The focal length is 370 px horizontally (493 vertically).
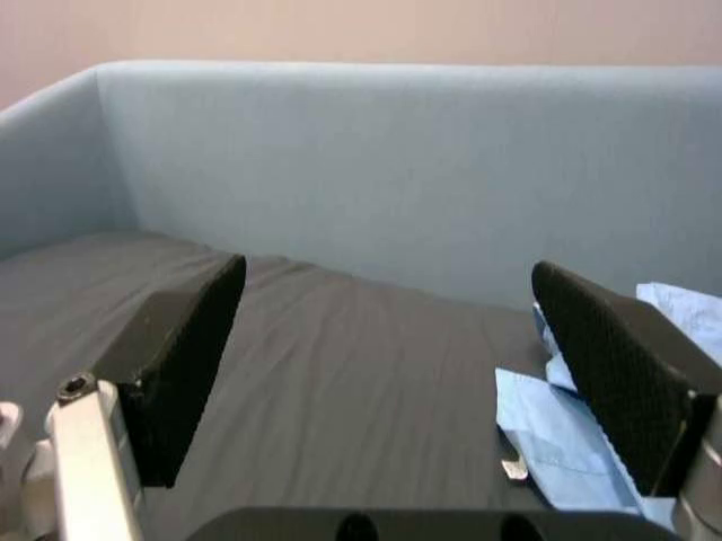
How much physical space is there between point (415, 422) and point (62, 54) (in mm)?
1423

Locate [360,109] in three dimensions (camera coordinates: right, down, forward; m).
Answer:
(0.004, -0.183, 0.546)

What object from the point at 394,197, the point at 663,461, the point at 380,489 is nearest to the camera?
the point at 663,461

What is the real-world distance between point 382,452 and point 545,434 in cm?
17.5

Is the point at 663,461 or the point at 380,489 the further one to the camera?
the point at 380,489

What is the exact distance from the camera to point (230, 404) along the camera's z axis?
0.445 m

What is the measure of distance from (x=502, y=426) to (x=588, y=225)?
244mm

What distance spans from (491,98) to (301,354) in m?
0.363

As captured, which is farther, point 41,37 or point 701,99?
point 41,37

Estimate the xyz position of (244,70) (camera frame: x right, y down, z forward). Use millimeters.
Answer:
(-186, -250, 597)

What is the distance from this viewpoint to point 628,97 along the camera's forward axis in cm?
43.3

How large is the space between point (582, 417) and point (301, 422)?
1.036ft

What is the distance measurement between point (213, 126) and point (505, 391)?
0.571 metres

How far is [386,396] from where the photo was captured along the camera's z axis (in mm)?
454

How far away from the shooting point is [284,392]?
457 mm

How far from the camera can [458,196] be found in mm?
528

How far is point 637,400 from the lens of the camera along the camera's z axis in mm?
83

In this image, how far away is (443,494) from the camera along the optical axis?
363 millimetres

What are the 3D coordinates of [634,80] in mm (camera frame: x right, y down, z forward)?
(330, -172, 431)

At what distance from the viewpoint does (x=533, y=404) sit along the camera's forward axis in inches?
16.75

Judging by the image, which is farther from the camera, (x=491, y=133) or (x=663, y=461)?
(x=491, y=133)

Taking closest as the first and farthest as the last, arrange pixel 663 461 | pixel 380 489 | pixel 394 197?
pixel 663 461, pixel 380 489, pixel 394 197

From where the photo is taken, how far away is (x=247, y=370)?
0.482m
